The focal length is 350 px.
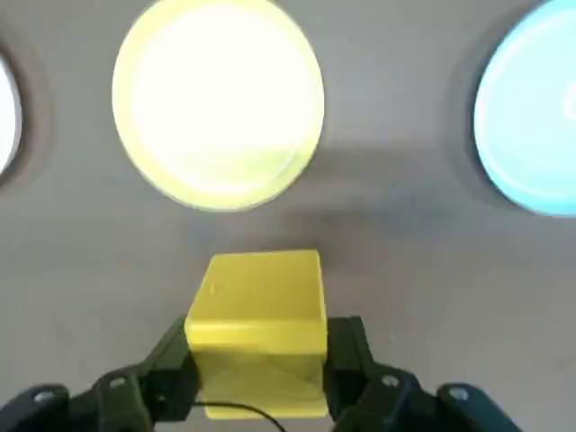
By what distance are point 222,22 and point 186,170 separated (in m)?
0.132

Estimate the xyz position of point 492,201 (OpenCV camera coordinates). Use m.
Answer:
(0.196, -0.018, 0.335)

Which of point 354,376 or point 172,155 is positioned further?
point 172,155

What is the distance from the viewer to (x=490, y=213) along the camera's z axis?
1.110ft

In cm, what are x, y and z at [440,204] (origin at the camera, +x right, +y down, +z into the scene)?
(14.5, -1.5, 33.7)

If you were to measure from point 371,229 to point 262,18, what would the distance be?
0.213 metres

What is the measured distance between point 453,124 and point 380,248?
0.135 metres

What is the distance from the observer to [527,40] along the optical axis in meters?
0.295

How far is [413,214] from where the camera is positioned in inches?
13.40

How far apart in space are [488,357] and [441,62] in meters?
0.312

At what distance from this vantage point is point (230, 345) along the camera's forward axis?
115 mm

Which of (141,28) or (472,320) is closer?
(141,28)

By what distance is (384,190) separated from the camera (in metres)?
0.335

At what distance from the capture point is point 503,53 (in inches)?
11.52

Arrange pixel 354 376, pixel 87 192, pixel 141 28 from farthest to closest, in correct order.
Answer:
pixel 87 192, pixel 141 28, pixel 354 376

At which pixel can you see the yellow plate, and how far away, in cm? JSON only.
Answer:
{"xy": [219, 103], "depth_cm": 31.2}

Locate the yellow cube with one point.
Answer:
(262, 305)

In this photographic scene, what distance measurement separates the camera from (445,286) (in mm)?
359

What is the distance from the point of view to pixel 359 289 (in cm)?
36.2
